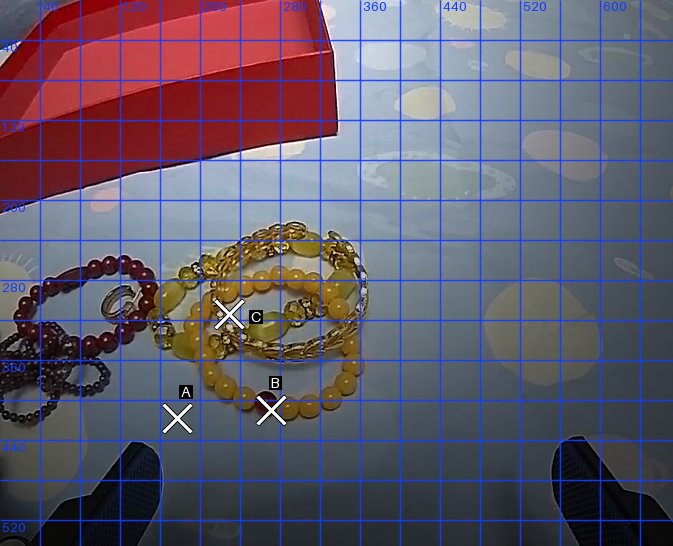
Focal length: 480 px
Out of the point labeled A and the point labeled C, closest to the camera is the point labeled A.
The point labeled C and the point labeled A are 0.046 meters apart.
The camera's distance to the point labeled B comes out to 0.157 meters.
